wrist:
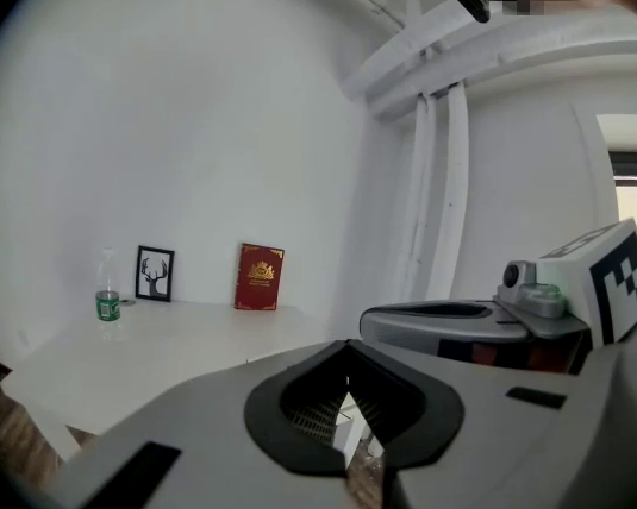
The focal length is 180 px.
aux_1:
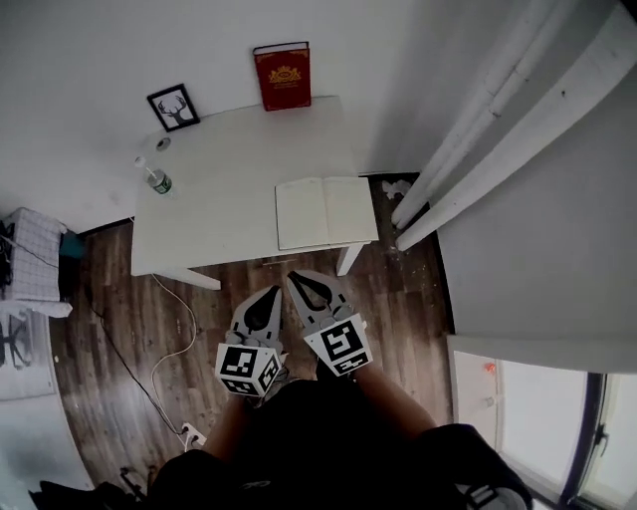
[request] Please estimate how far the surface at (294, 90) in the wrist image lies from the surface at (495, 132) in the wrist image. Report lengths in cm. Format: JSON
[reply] {"result_cm": 101.6}
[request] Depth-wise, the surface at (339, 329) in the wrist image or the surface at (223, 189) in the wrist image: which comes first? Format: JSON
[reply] {"result": "surface at (223, 189) in the wrist image"}
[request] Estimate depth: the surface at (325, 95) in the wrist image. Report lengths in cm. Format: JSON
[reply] {"result_cm": 77.9}
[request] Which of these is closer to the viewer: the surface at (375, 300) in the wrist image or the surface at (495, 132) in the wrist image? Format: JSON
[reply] {"result": "surface at (495, 132) in the wrist image"}
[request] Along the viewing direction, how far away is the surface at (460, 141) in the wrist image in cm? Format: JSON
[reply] {"result_cm": 51.6}
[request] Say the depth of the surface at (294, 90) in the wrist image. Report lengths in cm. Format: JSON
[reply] {"result_cm": 71.0}
